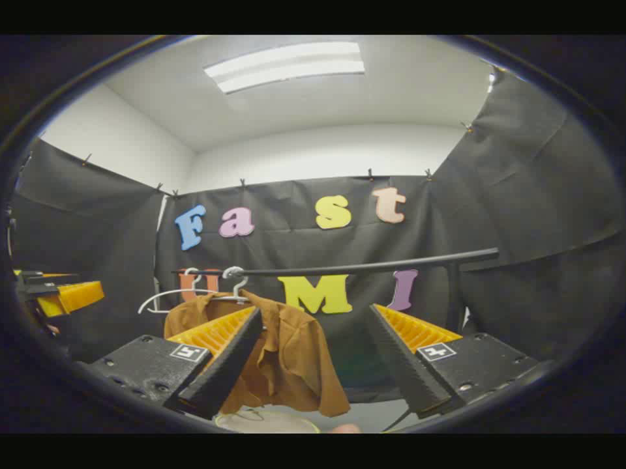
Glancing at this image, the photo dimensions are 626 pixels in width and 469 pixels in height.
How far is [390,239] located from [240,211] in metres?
0.870

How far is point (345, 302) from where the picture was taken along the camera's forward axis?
97.5cm

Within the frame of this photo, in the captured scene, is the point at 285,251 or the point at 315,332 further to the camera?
the point at 285,251

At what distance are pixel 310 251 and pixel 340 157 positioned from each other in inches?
36.45

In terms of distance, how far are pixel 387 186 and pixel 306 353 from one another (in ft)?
3.605

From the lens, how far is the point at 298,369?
356mm

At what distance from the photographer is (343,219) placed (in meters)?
1.088

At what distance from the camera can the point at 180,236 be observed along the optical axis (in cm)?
111.1

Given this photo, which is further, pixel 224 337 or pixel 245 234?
pixel 245 234

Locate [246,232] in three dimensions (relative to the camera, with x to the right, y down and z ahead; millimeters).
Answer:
(-379, -19, 1081)

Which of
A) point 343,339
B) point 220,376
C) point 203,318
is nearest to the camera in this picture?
point 220,376

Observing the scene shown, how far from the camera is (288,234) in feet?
3.572

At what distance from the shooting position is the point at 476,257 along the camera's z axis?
0.174 m

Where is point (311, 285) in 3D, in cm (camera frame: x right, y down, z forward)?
(-0.9, 30.7, 102.3)

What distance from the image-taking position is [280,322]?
427mm

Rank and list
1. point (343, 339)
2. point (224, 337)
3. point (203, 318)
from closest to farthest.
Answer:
1. point (224, 337)
2. point (203, 318)
3. point (343, 339)

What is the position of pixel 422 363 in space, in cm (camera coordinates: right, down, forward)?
(5.0, 6.4, 5.8)

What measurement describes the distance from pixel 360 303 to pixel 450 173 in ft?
3.099

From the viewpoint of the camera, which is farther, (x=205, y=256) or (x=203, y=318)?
(x=205, y=256)

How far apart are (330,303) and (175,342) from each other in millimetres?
999

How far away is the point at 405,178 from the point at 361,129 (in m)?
0.889

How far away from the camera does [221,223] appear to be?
1.080m

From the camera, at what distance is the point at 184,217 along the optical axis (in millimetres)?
1111
